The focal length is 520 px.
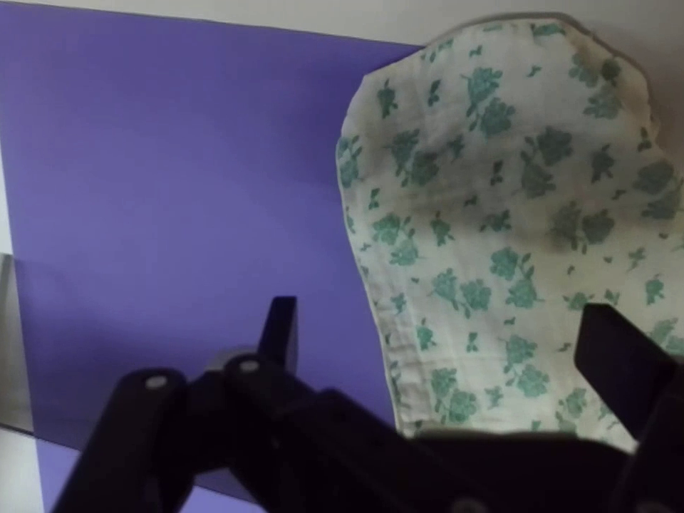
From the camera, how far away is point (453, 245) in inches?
8.93

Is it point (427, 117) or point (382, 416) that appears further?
point (382, 416)

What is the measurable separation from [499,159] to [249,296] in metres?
0.13

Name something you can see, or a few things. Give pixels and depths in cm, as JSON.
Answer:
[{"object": "cloth", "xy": [518, 235], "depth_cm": 21.6}]

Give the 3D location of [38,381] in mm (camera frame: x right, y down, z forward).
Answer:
(-163, 67, 281)

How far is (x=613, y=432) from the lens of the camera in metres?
0.25

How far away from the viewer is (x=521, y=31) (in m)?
0.20

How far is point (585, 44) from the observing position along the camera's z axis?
0.20 m

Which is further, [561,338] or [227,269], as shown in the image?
[227,269]

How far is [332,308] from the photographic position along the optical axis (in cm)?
25.9

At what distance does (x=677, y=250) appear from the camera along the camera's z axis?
219 millimetres

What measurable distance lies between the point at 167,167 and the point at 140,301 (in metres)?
0.07

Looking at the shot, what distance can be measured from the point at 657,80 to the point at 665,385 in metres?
0.16

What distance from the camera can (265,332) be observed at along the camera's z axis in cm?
13.2

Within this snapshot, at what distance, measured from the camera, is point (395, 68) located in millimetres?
215

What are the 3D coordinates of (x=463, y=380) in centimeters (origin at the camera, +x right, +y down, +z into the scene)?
(5.6, 5.7, 24.0)

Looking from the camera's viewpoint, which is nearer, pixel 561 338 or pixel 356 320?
pixel 561 338

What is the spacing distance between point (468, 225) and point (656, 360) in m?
0.11
